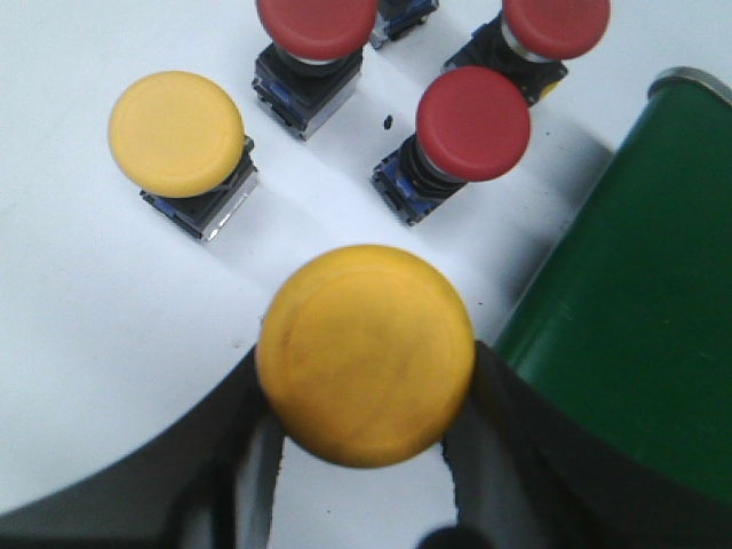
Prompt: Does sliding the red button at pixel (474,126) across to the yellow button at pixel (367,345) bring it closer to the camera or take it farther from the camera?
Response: closer

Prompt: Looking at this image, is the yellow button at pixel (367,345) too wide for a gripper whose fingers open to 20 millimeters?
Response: Yes

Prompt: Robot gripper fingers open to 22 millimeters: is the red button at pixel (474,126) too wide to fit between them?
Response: Yes

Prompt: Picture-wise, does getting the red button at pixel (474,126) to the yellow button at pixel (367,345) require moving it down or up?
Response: down

